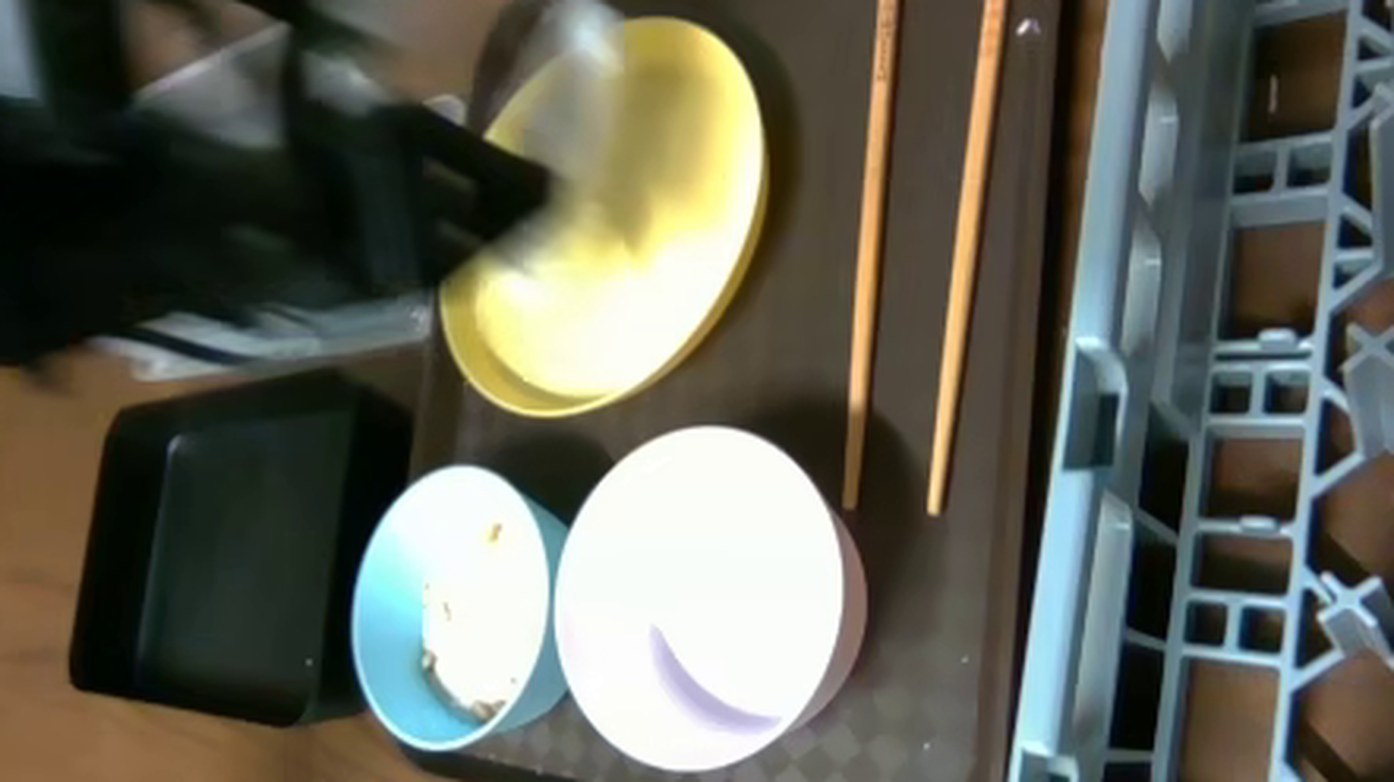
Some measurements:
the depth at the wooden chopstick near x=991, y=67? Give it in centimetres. About 36.2 cm from the camera.
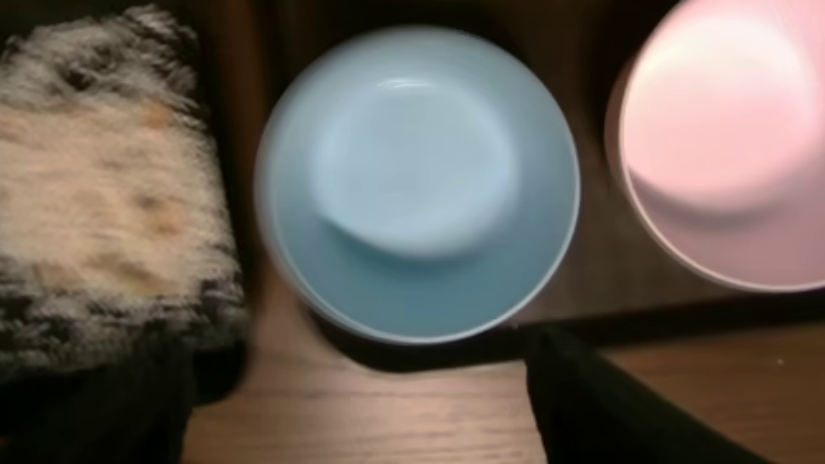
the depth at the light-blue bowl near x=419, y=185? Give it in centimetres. About 23.8 cm from the camera.
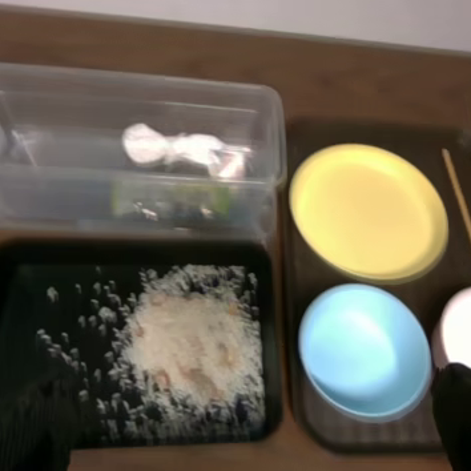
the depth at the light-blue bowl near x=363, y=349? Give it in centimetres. About 42.3 cm from the camera.
